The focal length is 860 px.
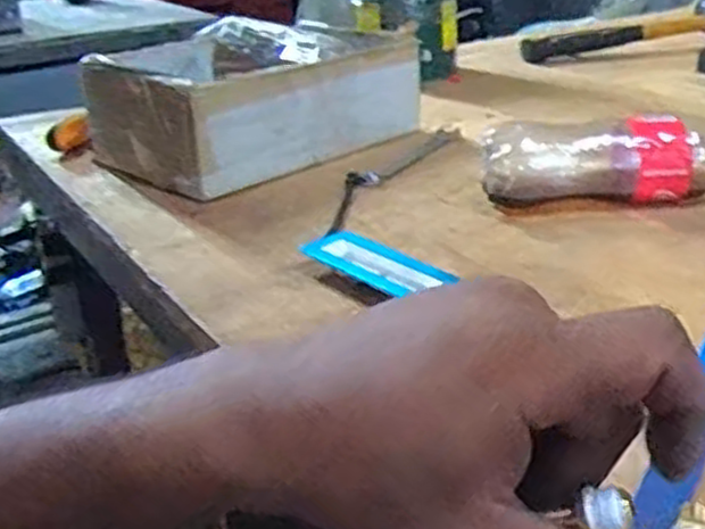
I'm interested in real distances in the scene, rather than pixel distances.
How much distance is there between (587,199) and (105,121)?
1.138 ft

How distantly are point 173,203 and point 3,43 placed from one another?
119.2 cm

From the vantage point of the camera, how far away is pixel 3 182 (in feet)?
8.826

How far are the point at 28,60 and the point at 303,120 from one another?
1.110 metres

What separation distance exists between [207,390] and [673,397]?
0.136 metres

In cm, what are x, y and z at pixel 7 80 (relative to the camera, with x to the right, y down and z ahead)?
(-60.1, -32.8, 156.0)

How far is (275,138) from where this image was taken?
0.614 metres

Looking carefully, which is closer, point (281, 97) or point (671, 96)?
point (281, 97)

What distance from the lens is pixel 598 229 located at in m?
0.505

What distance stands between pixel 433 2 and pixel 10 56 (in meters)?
0.988

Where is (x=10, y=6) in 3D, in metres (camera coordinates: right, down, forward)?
(-0.629, -0.483, 1.636)

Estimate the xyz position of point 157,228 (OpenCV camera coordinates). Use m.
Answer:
(-0.120, -0.024, 0.553)

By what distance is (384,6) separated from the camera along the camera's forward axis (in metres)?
0.849

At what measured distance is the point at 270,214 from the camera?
1.840 ft

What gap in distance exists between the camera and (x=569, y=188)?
54.1 centimetres

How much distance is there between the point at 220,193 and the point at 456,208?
0.163 metres

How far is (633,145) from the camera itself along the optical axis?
20.38 inches

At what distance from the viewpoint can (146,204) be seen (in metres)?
0.587

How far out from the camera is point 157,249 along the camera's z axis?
1.724 ft
